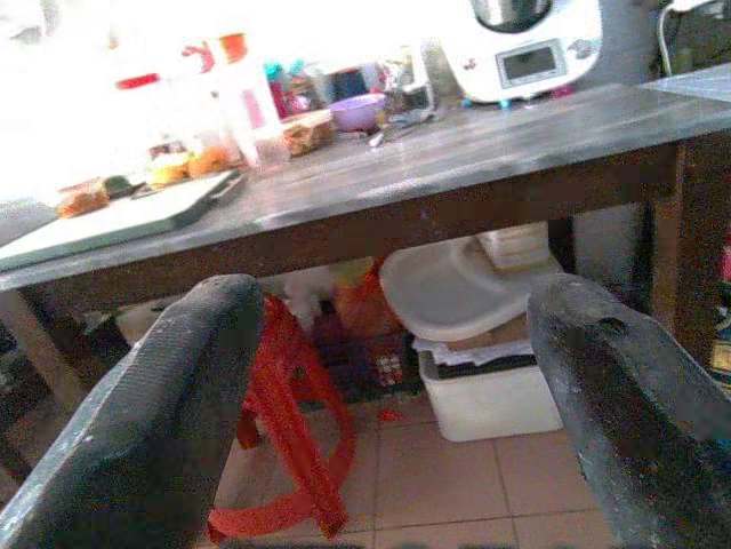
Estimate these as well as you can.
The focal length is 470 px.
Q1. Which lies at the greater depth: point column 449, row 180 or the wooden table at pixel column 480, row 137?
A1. the wooden table at pixel column 480, row 137

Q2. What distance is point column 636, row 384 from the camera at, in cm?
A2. 6.4 cm

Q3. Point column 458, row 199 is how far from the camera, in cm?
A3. 57.6 cm

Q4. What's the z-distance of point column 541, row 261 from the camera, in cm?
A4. 109.6 cm

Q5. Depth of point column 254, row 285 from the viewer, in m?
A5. 0.099 m

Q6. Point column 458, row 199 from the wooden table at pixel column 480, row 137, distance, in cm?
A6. 16.3 cm

